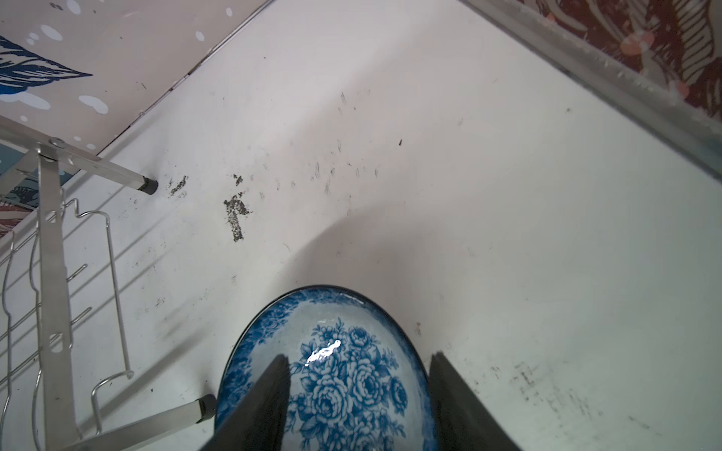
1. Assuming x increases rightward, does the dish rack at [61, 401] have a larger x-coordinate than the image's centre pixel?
no
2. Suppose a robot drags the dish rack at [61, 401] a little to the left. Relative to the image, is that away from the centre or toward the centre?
away from the centre
